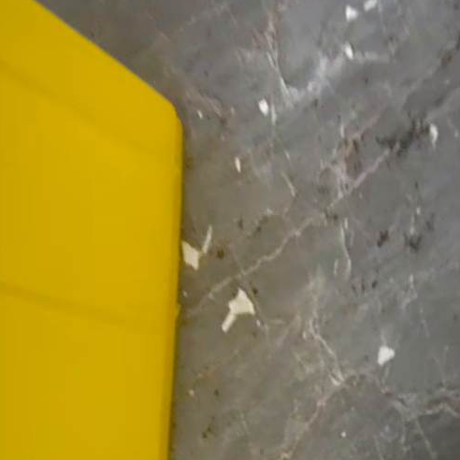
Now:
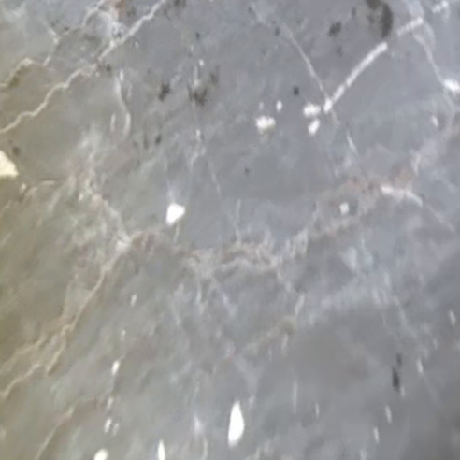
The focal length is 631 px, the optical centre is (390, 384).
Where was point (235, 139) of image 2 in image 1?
[445, 285]
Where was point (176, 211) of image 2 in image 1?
[386, 353]
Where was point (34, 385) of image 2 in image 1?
out of view
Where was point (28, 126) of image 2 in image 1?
[265, 269]
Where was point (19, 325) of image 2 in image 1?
[246, 449]
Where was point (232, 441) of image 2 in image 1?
out of view
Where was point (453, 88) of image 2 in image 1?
out of view
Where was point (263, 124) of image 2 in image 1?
out of view
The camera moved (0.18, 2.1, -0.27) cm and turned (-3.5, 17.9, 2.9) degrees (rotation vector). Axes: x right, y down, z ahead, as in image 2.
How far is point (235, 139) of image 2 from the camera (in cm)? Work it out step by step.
In image 1: (445, 285)
Lens distortion: small, but non-square pixels can throw off triangulation
Depth ≈ 13.5 cm
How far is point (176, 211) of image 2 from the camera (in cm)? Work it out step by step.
In image 1: (386, 353)
Lens distortion: small, but non-square pixels can throw off triangulation
Depth ≈ 13.6 cm
